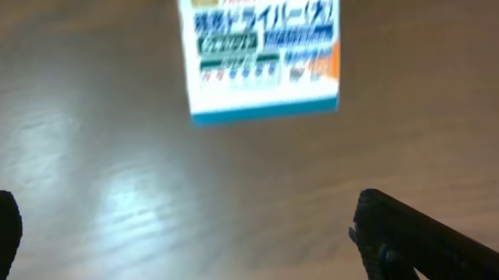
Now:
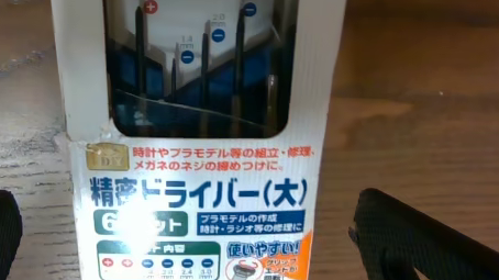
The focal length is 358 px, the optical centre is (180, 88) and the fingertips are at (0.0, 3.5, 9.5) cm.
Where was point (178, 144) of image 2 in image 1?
out of view
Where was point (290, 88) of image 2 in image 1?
out of view
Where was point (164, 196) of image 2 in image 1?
[241, 21]
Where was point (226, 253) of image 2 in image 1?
[283, 61]
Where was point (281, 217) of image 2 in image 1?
[318, 30]
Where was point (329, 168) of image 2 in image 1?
[345, 8]
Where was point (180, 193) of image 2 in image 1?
[251, 18]
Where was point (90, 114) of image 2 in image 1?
out of view
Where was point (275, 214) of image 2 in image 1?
[313, 27]
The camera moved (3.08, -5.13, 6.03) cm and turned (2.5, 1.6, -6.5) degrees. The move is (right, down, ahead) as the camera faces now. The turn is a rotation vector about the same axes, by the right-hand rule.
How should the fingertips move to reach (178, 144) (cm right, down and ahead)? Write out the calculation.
Same point in image 1: out of view, so can't triangulate
Depth: about 9.8 cm
Right of the camera = (x - centre x) * depth / focal length = (178 - 180) * 9.8 / 358 = -0.1 cm
Down from the camera = (y - centre y) * depth / focal length = (144 - 88) * 9.8 / 358 = 1.5 cm
Offset = (right, down, depth) - fingertips = (-0.1, 1.5, 9.8) - (0.0, 3.5, 9.5) = (-0.1, -2.0, 0.3) cm
Between the fingers? maybe
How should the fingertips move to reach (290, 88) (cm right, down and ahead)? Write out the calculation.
Same point in image 1: out of view, so can't triangulate
Depth: about 9.5 cm
Right of the camera = (x - centre x) * depth / focal length = (290 - 180) * 9.5 / 358 = 2.9 cm
Down from the camera = (y - centre y) * depth / focal length = (88 - 88) * 9.5 / 358 = 0.0 cm
Offset = (right, down, depth) - fingertips = (2.9, 0.0, 9.5) - (0.0, 3.5, 9.5) = (2.9, -3.5, 0.0) cm
Between the fingers? no
